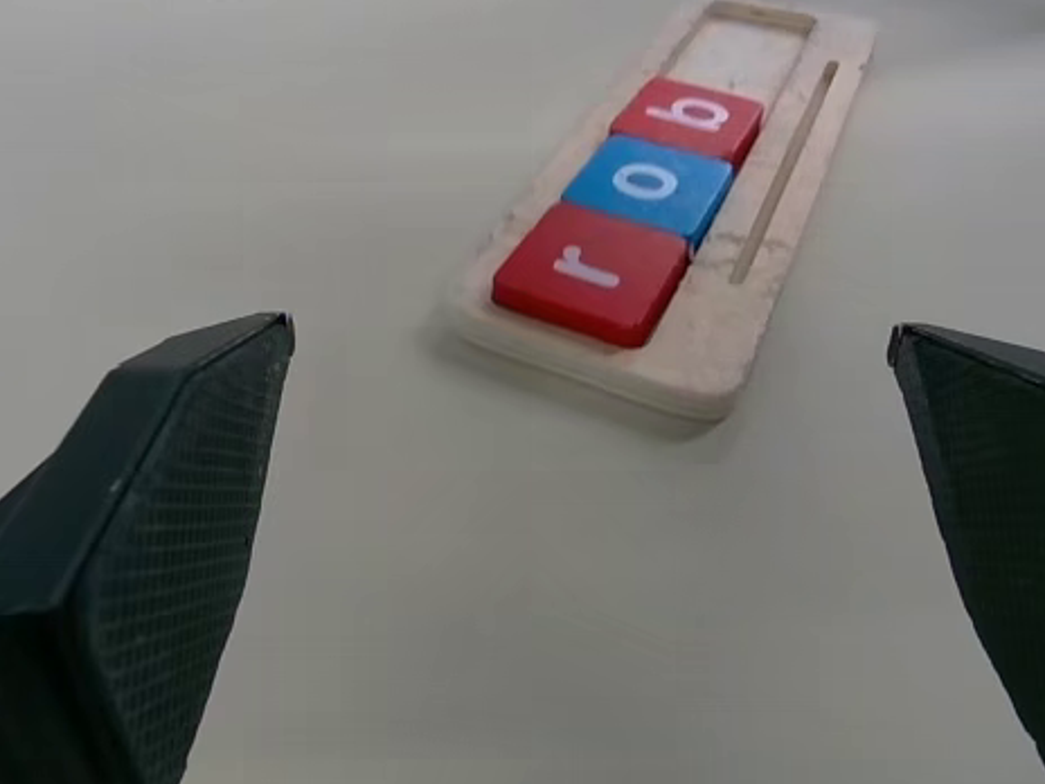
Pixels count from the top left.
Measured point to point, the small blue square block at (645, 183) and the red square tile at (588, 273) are 4 cm apart.
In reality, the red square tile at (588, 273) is 3 cm wide.
